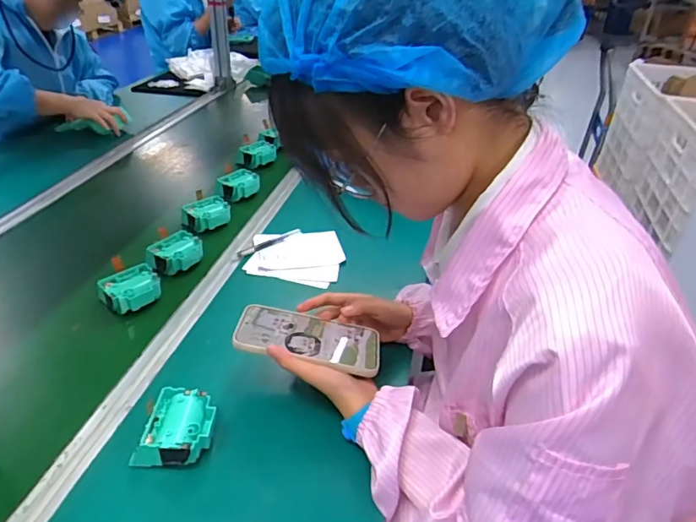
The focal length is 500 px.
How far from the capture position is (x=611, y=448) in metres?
0.350

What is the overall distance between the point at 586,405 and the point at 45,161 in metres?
1.340

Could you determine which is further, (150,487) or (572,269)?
(150,487)

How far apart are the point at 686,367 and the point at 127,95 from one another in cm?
256.4

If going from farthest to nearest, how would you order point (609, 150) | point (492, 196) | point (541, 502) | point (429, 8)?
point (609, 150) > point (492, 196) > point (541, 502) > point (429, 8)

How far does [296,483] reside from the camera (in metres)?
0.510

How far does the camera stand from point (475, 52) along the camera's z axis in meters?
0.340

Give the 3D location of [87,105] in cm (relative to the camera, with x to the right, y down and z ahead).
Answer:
(-64.8, -38.7, 120.1)

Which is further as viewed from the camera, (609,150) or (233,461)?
(609,150)

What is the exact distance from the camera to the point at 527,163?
0.403 meters

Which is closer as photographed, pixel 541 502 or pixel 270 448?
pixel 541 502

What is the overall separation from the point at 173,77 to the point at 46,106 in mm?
615

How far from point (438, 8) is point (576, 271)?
0.671ft

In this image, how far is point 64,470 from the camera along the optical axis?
49.5 centimetres

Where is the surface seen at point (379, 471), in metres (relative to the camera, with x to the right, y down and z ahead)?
(0.029, 0.199, 0.471)

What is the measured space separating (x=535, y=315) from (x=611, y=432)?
0.292 feet

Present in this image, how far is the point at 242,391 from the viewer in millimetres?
597

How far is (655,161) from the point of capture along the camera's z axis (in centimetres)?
151.0

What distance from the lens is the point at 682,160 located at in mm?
1337

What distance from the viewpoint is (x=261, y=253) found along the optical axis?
0.836 meters

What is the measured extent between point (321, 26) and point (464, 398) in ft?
1.136

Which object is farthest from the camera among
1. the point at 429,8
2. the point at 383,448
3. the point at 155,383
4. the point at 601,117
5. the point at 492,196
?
the point at 601,117

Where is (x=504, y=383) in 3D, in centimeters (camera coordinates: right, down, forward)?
(11.8, 9.2, 38.1)
